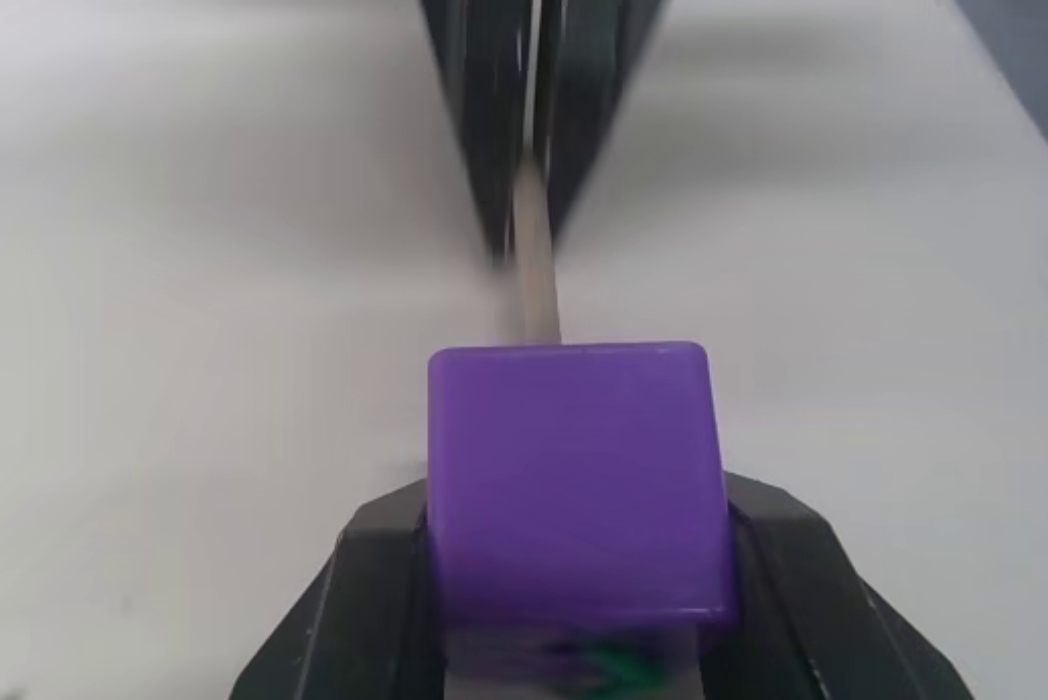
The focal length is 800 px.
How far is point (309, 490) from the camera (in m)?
0.103
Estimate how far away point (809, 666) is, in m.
0.060
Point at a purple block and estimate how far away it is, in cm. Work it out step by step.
Position in the image: (576, 481)
Edge pixels: (427, 496), (725, 484)
Apparent span = √((725 - 427)² + (496 - 484)²) = 298 px
Physical span ≈ 2.8 cm
Distance from the camera = focal length × physical span / apparent span = 800 × 2.8 / 298 = 7.5 cm
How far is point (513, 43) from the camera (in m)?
0.095
